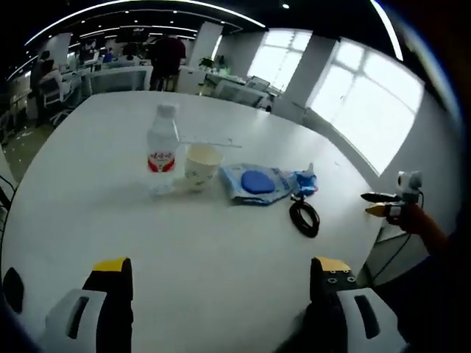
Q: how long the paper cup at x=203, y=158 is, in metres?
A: Roughly 0.094 metres.
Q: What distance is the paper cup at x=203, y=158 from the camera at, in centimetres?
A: 30.3 centimetres or so.
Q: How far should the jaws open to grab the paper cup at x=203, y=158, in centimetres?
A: It measures about 6.6 centimetres.
